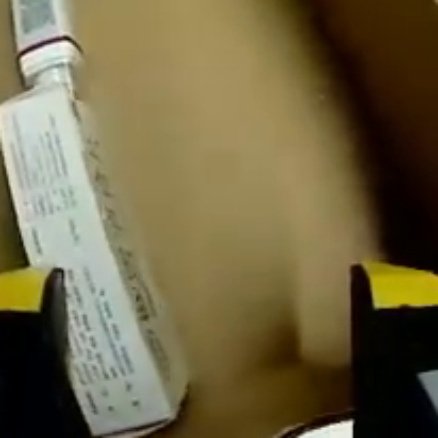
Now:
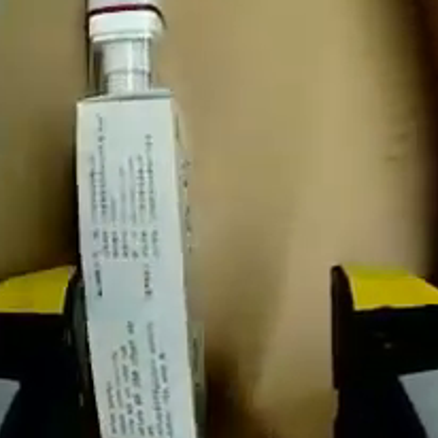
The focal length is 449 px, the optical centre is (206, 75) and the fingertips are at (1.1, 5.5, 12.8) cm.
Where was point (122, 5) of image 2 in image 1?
[42, 41]
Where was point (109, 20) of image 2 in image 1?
[34, 55]
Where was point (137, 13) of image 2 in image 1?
[55, 45]
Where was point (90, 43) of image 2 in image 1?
[24, 80]
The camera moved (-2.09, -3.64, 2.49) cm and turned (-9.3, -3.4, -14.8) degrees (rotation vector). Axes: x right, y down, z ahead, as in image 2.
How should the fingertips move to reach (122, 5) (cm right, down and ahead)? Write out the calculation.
Match in image 1: (42, 41)
Lens distortion: small
With the camera's turn undone = (42, 41) rotated by (9.3, 3.4, 14.8) degrees = (90, -70)
Disparity in y = -70 - 5 = -75 px
Pixels from centre = -70 - 75 = -145 px
Depth = (focal length × move down - pixels from centre × move ahead) / disparity = (449 × (-3.64) - (-145) × 2.49) / (-75) = (-1634.36 - (-361.05)) / (-75) = -1273.31 / (-75) = 17.0 cm
Right of the camera = (x - centre x) × depth / focal length = (122 - 206) × 17.0 / 449 = -3.2 cm
Down from the camera = (y - centre y) × depth / focal length = (5 - 75) × 17.0 / 449 = -2.7 cm
Offset = (right, down, depth) - fingertips = (-3.2, -2.7, 17.0) - (1.1, 5.5, 12.8) = (-4.3, -8.2, 4.2) cm
Would the fingertips close on that exact spot? no
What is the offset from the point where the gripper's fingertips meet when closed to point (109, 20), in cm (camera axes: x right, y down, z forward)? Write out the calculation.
Match in image 1: (34, 55)
Lens distortion: noticeable, but triangulation still works here
With the camera's turn undone = (34, 55) rotated by (9.3, 3.4, 14.8) degrees = (80, -58)
Disparity in y = -58 - 20 = -78 px
Pixels from centre = -58 - 75 = -133 px
Depth = (focal length × move down - pixels from centre × move ahead) / disparity = (449 × (-3.64) - (-133) × 2.49) / (-78) = (-1634.36 - (-331.17)) / (-78) = -1303.19 / (-78) = 16.7 cm
Right of the camera = (x - centre x) × depth / focal length = (109 - 206) × 16.7 / 449 = -3.6 cm
Down from the camera = (y - centre y) × depth / focal length = (20 - 75) × 16.7 / 449 = -2.0 cm
Offset = (right, down, depth) - fingertips = (-3.6, -2.0, 16.7) - (1.1, 5.5, 12.8) = (-4.7, -7.5, 3.9) cm
Would the fingertips close on that exact spot? no
